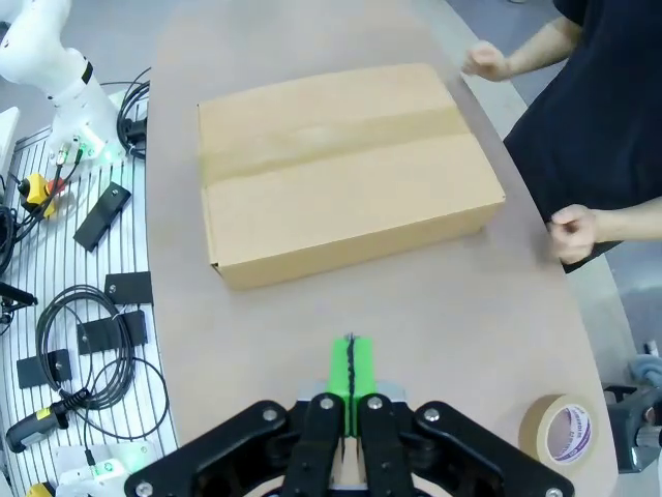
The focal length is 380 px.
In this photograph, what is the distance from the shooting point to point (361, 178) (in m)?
0.40

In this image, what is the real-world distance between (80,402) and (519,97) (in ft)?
6.91

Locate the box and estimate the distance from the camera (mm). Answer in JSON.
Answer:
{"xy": [340, 166], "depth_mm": 409}

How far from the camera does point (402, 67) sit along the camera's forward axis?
462 millimetres

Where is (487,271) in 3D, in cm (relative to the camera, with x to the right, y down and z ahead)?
(22.0, 1.8, 46.3)

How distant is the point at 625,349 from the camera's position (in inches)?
46.85

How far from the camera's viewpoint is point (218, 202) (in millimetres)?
401

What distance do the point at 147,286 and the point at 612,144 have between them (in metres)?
0.78

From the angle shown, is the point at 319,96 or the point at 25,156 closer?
the point at 319,96

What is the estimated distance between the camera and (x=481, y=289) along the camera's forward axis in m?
0.46

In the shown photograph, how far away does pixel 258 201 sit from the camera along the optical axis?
1.305 ft

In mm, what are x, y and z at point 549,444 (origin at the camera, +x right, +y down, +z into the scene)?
(297, 241, 379)

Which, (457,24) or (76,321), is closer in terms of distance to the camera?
(76,321)

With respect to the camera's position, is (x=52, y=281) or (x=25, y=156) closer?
(x=52, y=281)

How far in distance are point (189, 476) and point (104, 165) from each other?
0.82 meters

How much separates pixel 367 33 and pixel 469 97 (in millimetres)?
234

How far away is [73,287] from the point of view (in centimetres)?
60.9

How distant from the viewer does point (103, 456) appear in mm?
507
